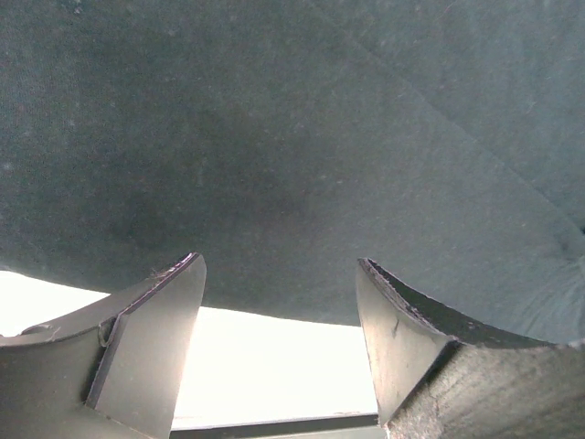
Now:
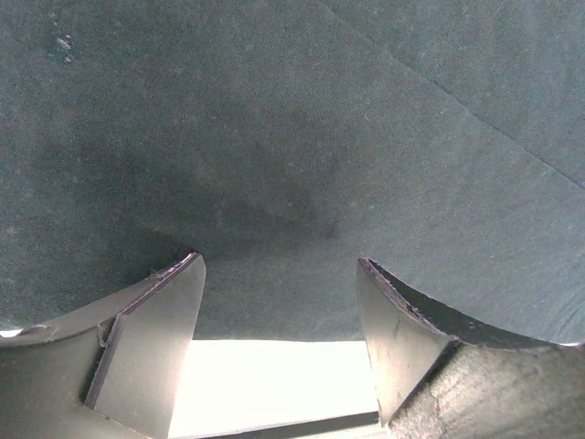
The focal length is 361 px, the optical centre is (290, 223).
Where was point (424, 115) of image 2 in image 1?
[385, 98]
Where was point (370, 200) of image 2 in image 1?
[338, 175]
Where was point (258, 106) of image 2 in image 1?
[239, 73]
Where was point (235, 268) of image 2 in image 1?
[212, 230]
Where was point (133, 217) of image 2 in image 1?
[121, 167]
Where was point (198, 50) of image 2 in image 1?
[189, 17]
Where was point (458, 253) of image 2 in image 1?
[422, 240]
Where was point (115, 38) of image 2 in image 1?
out of view
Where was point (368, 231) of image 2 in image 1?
[337, 207]
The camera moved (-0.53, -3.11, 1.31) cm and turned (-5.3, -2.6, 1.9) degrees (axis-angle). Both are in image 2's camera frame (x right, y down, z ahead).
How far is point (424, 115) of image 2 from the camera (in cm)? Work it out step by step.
In image 1: (385, 98)
Lens distortion: small
Without the rotation = (385, 98) rotated by (5.3, 2.6, -1.9) degrees = (402, 54)
Shift in y = 54 - 115 = -61 px
Pixels from centre = 54 - 223 = -169 px
Depth = (focal length * move down - pixels from centre * move ahead) / shift = (361 * (-3.11) - (-169) * 1.31) / (-61) = (-1122.71 - (-221.39)) / (-61) = -901.32 / (-61) = 14.8 cm
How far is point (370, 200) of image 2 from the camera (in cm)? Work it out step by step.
In image 1: (338, 175)
Lens distortion: small
Without the rotation = (338, 175) rotated by (5.3, 2.6, -1.9) degrees = (354, 138)
Shift in y = 138 - 200 = -62 px
Pixels from centre = 138 - 223 = -85 px
Depth = (focal length * move down - pixels from centre * move ahead) / shift = (361 * (-3.11) - (-85) * 1.31) / (-62) = (-1122.71 - (-111.35)) / (-62) = -1011.36 / (-62) = 16.3 cm
